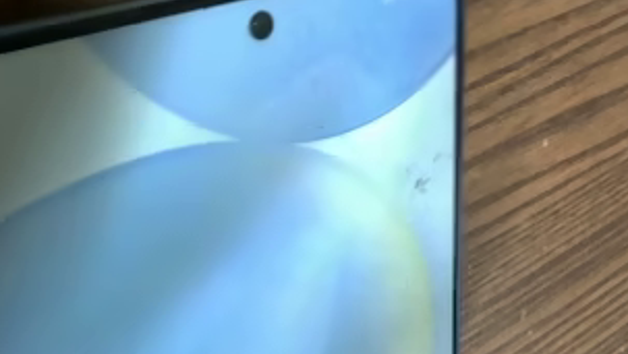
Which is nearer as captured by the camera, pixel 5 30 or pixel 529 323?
pixel 5 30

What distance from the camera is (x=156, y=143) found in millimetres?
89

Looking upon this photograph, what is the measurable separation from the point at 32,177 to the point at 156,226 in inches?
0.66

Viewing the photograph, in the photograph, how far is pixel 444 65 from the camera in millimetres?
104

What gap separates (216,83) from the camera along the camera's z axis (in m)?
0.09

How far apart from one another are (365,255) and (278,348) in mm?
20

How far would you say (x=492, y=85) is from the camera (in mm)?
119

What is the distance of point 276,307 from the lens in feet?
0.35

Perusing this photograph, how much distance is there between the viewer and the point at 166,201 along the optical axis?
0.304 feet

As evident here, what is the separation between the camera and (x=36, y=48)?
0.08 m

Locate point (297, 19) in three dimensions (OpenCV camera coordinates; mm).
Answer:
(-2, -21, 90)

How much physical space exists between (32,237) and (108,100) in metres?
0.02

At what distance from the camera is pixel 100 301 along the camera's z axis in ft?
0.31

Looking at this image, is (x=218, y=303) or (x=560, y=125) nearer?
(x=218, y=303)

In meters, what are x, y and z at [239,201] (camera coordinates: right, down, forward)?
(-0.010, 0.003, 0.098)

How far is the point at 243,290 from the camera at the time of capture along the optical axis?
10.4 centimetres

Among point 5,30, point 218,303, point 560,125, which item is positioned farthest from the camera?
point 560,125

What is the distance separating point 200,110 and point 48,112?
0.058 feet

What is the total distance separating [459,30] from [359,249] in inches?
1.55

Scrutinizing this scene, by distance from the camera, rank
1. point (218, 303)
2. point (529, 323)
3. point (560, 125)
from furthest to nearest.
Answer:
point (529, 323), point (560, 125), point (218, 303)

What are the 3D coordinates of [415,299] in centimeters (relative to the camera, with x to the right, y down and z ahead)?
(1.9, 2.2, 12.2)

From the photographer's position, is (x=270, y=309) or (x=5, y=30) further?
(x=270, y=309)

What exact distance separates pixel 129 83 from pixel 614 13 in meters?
0.09
